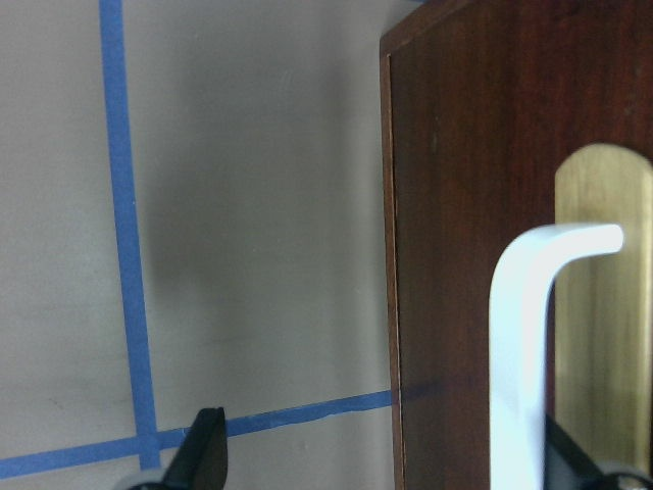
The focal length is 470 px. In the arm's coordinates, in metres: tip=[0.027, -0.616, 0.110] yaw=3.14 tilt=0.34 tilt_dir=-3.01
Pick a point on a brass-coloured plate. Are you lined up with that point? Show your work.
Brass-coloured plate: pixel (601, 306)
Going straight down, the gripper lands at: (286, 337)
Gap right in the picture ≈ 0.053 m
Gap up in the picture ≈ 0.041 m
Picture right, in the arm's axes = (cos(yaw), sin(yaw)) = (cos(3.14), sin(3.14)) = (-1.000, 0.002)
Picture up, in the arm's axes = (-sin(yaw), cos(yaw)) = (-0.002, -1.000)
Move = gap right × picture right + gap up × picture up = 0.053 × (-1.000, 0.002) + 0.041 × (-0.002, -1.000) = (-0.053, -0.041) m
New position = tip + move = (0.027, -0.616) + (-0.053, -0.041) = (-0.026, -0.657) m
Length of the move = √((-0.053)² + (-0.041)²) = 0.067 m
Lined up (within 0.02 m)? 0.067 ≥ 0.02, so no
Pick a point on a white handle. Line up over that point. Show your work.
White handle: pixel (519, 346)
Going straight down, the gripper lands at: (286, 337)
Gap right in the picture ≈ 0.026 m
Gap up in the picture ≈ 0.032 m
Picture right, in the arm's axes = (cos(yaw), sin(yaw)) = (cos(3.14), sin(3.14)) = (-1.000, 0.002)
Picture up, in the arm's axes = (-sin(yaw), cos(yaw)) = (-0.002, -1.000)
Move = gap right × picture right + gap up × picture up = 0.026 × (-1.000, 0.002) + 0.032 × (-0.002, -1.000) = (-0.026, -0.032) m
New position = tip + move = (0.027, -0.616) + (-0.026, -0.032) = (0.001, -0.648) m
Length of the move = √((-0.026)² + (-0.032)²) = 0.041 m
Lined up before the move (within 0.02 m)? 0.041 ≥ 0.02, so no
